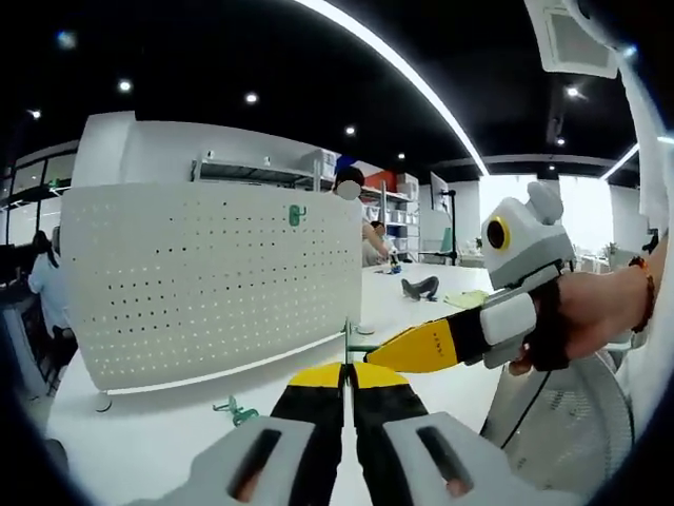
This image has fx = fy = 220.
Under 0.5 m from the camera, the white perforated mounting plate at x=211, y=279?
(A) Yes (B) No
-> (A) Yes
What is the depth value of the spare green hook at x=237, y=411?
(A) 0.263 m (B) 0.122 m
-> (A) 0.263 m
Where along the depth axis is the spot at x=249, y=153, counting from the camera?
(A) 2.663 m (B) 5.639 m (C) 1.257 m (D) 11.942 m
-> (A) 2.663 m
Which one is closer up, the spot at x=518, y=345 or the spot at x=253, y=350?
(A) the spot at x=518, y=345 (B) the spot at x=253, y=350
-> (A) the spot at x=518, y=345
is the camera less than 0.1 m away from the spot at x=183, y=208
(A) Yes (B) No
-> (B) No
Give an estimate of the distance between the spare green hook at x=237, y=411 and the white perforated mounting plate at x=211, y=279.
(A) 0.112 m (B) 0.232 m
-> (B) 0.232 m
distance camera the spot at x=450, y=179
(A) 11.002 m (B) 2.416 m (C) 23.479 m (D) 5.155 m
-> (D) 5.155 m
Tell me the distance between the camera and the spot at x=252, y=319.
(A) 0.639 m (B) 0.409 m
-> (B) 0.409 m
